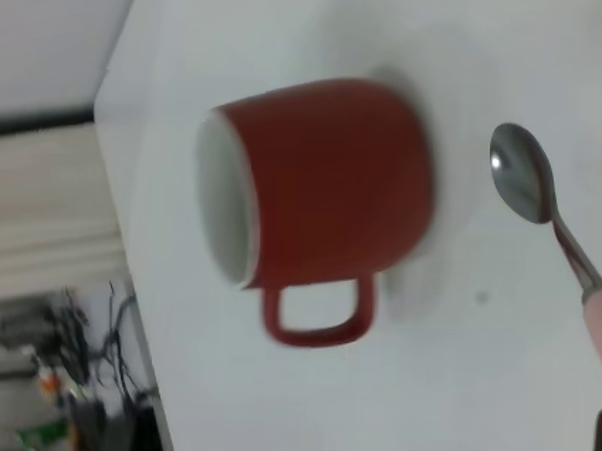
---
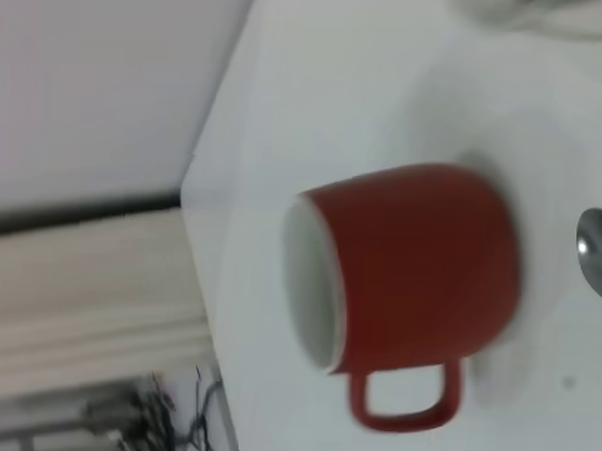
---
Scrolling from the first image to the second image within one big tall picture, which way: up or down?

Up.

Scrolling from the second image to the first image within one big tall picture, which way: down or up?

Down.

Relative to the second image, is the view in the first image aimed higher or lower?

Lower.

